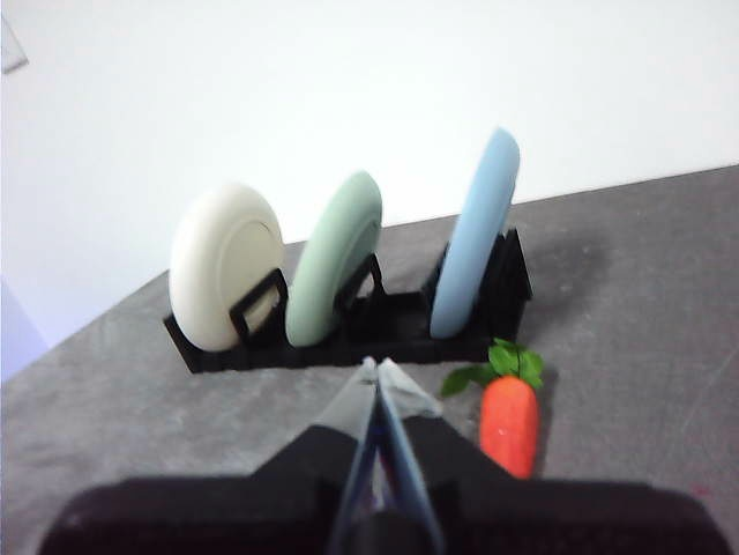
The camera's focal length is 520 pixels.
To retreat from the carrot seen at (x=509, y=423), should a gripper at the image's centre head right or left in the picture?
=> left
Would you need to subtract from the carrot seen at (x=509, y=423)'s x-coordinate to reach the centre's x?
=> yes
